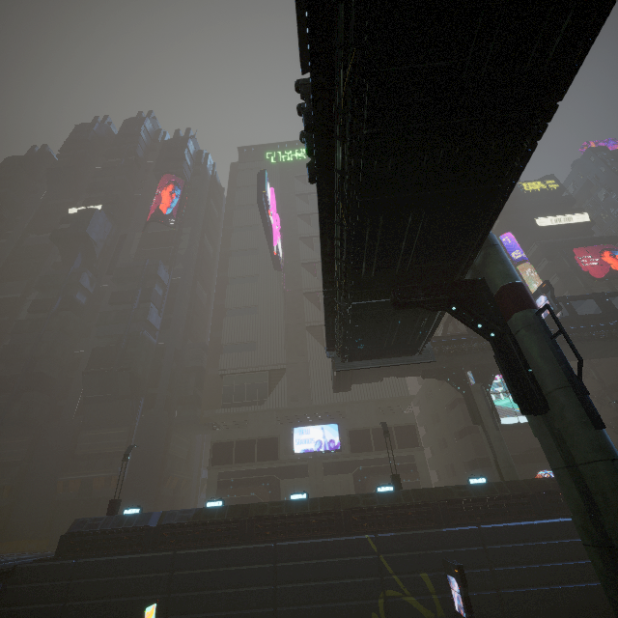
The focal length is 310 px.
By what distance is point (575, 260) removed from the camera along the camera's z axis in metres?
41.9

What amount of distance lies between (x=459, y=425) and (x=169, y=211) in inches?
2313

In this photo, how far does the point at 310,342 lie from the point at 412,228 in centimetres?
3393

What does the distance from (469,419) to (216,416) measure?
28380mm

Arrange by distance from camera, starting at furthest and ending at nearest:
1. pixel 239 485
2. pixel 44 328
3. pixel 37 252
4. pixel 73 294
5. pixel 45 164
pixel 45 164 → pixel 37 252 → pixel 73 294 → pixel 44 328 → pixel 239 485

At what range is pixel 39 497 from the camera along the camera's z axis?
34125mm

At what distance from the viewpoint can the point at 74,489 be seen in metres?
33.6

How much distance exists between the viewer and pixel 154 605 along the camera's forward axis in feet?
54.9

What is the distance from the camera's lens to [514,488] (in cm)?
1961

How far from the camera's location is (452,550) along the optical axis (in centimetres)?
1750

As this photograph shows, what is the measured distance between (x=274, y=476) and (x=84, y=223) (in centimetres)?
4903

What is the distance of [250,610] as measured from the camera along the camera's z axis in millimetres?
16781

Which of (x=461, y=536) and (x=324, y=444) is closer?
(x=461, y=536)

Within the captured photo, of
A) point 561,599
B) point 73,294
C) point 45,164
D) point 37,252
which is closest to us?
point 561,599

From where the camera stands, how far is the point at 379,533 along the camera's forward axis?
60.7 feet

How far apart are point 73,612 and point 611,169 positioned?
262 ft

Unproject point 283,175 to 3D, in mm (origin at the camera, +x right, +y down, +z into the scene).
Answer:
(-5305, -27727, 64062)

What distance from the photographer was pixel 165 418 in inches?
1570

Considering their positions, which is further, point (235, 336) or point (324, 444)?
point (235, 336)

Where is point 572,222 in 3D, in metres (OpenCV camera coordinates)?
(38.11, -12.52, 44.75)

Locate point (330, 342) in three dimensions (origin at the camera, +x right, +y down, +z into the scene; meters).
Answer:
(1.19, 1.83, 16.94)

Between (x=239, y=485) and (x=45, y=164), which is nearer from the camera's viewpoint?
(x=239, y=485)

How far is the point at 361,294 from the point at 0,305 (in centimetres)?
6312
